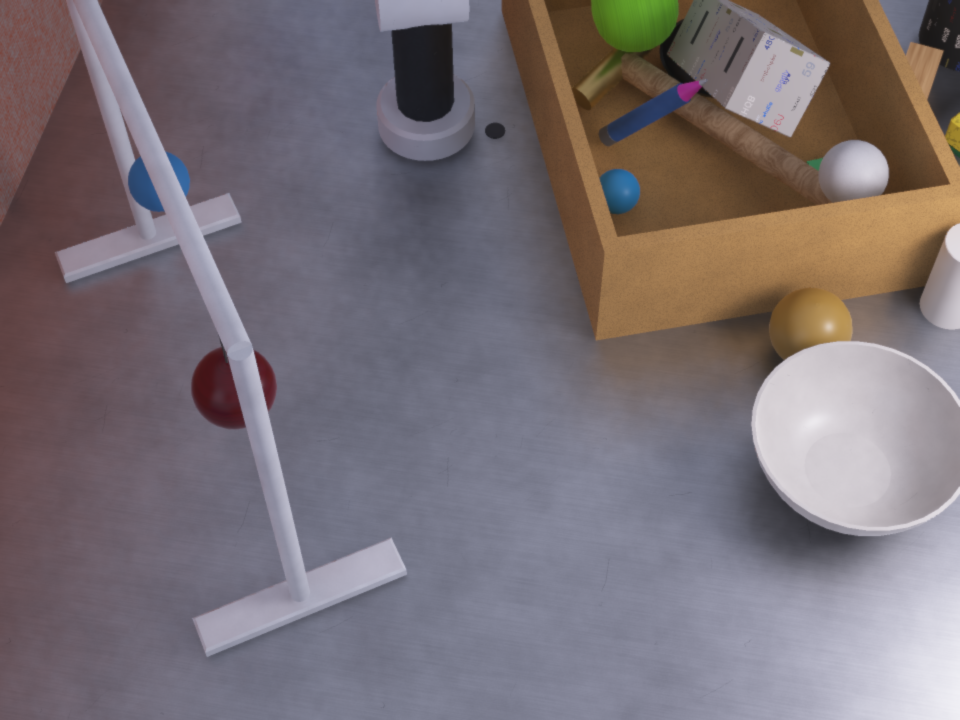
Find the distance between pixel <351, 211> and the camera.
Answer:
1.35 m
What's the distance to the ball near <620, 190> from the camera position?
Answer:
1.31 m
Please determine how far apart the ball near <620, 190> and the coin near <495, 130> are.
Answer:
0.15 m
